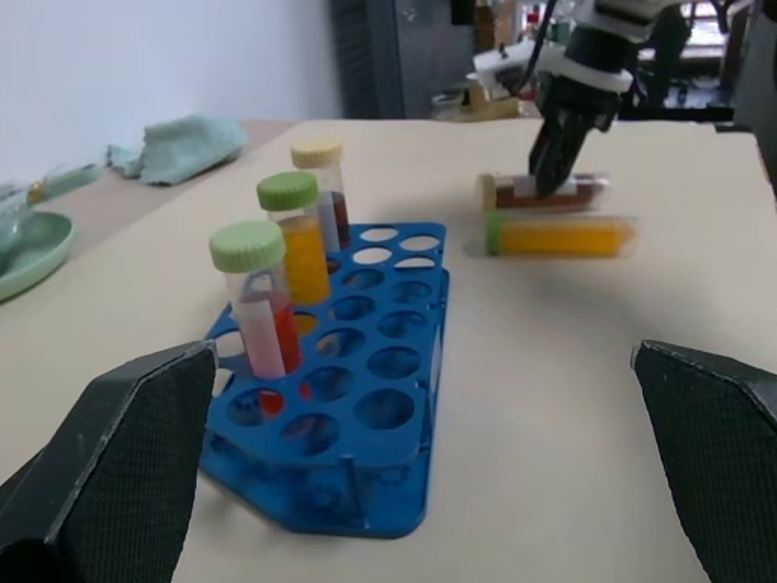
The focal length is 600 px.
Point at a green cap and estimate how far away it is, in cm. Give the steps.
Pixel: (247, 246)
Edges: (210, 254), (283, 239)
Size in pixels = √((283 - 210)² + (254 - 239)²) = 75 px
Real size ≈ 3.3 cm
Depth = focal length × real size / size in pixels = 600 × 3.3 / 75 = 26.4 cm
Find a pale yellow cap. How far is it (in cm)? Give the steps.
Pixel: (315, 153)
Edges: (292, 154), (342, 154)
Size in pixels = 342 - 292 = 50 px
Real size ≈ 3.2 cm
Depth = focal length × real size / size in pixels = 600 × 3.2 / 50 = 38.4 cm
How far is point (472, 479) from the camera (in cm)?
28.3
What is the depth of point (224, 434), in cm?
26.9
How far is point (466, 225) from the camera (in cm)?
52.7
